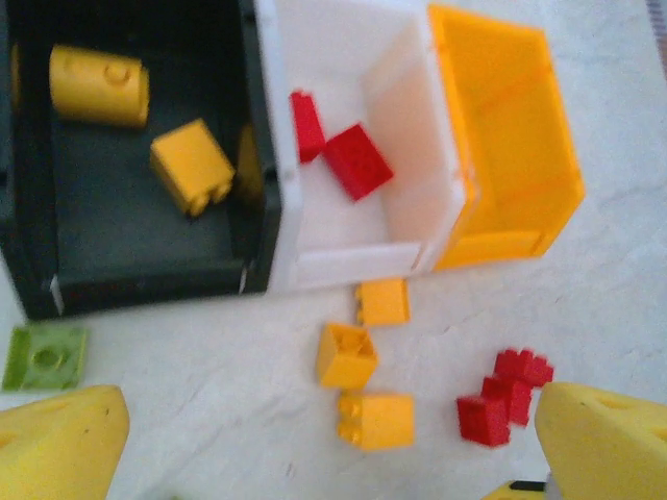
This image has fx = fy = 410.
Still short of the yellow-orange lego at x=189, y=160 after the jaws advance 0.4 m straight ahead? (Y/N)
N.

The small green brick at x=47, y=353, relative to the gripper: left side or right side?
left

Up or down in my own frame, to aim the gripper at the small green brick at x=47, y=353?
down

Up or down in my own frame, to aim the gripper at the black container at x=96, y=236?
down

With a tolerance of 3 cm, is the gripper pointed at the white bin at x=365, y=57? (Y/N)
N.

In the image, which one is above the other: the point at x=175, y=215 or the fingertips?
The point at x=175, y=215.

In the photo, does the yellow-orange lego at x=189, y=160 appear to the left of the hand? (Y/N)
Y.

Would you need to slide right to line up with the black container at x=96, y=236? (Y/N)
N.

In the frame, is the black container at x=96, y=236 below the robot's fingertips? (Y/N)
N.

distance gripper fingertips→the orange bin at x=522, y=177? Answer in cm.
31.7

